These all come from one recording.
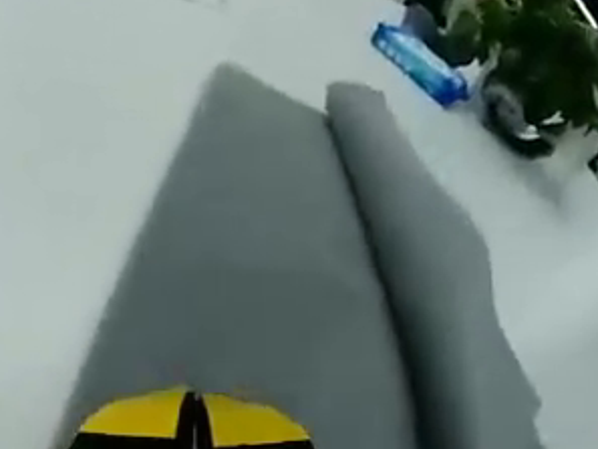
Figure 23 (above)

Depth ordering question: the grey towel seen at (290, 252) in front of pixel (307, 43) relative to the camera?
Yes

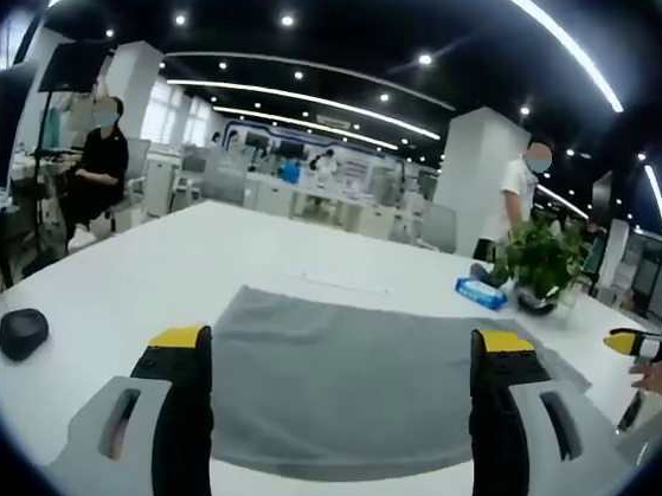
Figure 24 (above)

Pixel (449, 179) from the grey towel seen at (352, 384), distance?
Around 4200 millimetres

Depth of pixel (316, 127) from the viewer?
Around 5104 millimetres

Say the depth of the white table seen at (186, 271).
Around 435 millimetres

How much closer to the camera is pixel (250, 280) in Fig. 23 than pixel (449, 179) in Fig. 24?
3556 millimetres

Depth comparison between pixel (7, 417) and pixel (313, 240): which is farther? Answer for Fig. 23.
Pixel (313, 240)

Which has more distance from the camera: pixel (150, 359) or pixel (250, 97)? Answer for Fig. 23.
Pixel (250, 97)

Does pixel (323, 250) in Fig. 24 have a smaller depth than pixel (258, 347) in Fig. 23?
No

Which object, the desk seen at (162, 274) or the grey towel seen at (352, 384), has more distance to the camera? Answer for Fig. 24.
The desk

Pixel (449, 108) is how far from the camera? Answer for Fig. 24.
Around 3576 millimetres

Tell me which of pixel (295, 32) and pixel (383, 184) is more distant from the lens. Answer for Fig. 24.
Pixel (383, 184)

